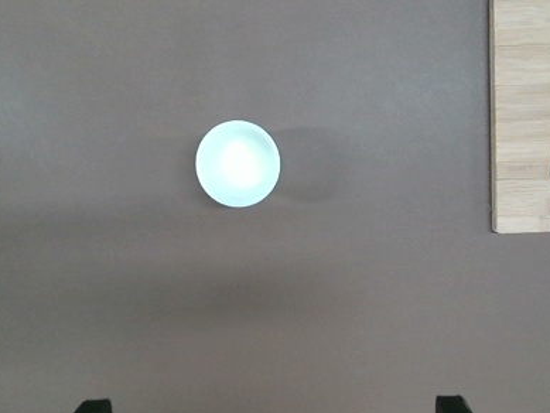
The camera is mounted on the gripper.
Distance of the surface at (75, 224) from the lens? That's 60 cm.
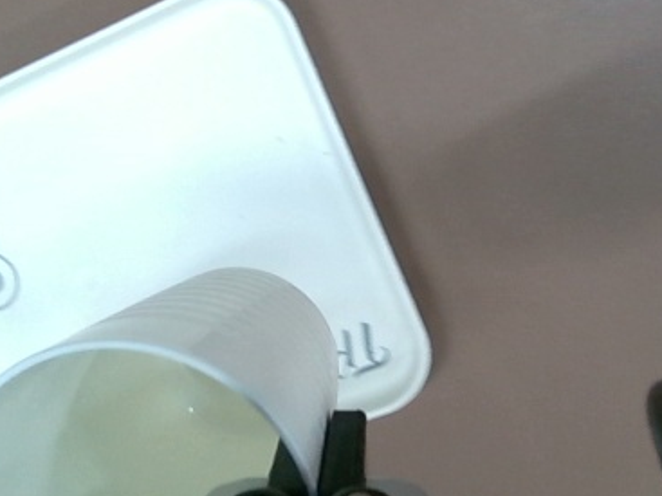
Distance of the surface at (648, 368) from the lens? That's 33 cm.
